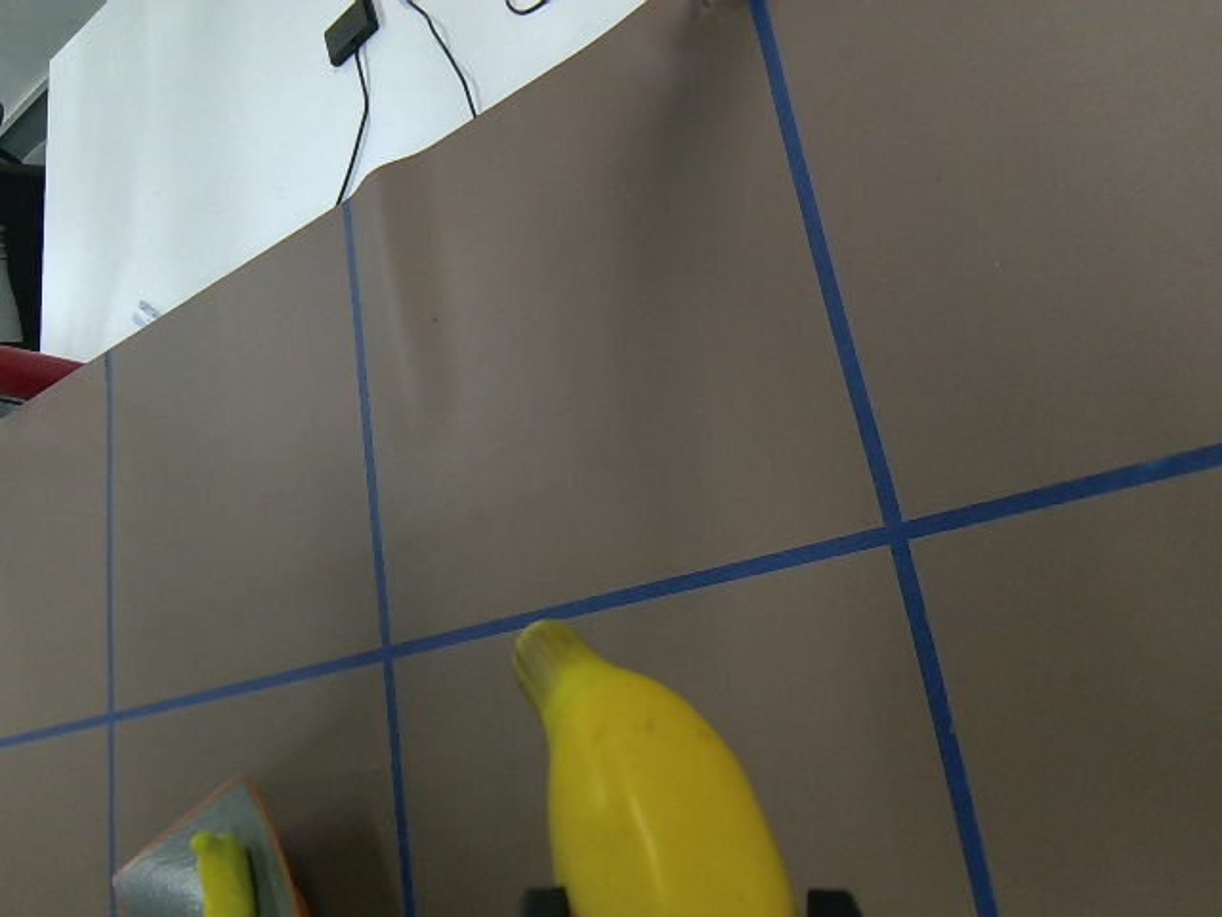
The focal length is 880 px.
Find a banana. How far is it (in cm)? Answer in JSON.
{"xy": [659, 830], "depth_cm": 14.3}
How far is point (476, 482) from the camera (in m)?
0.65
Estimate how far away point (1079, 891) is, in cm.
40.9
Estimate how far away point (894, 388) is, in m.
0.49
